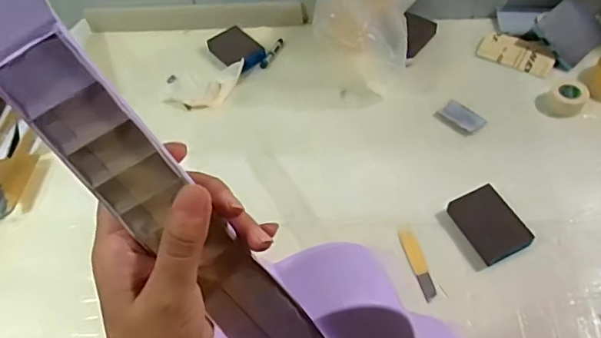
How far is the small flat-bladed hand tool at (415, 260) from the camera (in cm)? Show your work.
Edge pixels: (402, 228), (433, 298)
Real span across the view ≈ 10.1 cm
Span in pixels = sqrt((433 - 402)^2 + (298 - 228)^2) = 77 px
Focal length ≈ 490 px
Distance from the camera = focal length * real span / span in pixels = 490 * 10.1 / 77 = 64.3 cm
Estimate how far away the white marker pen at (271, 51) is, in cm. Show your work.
Edge pixels: (283, 39), (261, 68)
Real span across the view ≈ 6.7 cm
Span in pixels = sqrt((283 - 261)^2 + (68 - 39)^2) = 36 px
Distance from the camera = focal length * real span / span in pixels = 490 * 6.7 / 36 = 91.2 cm
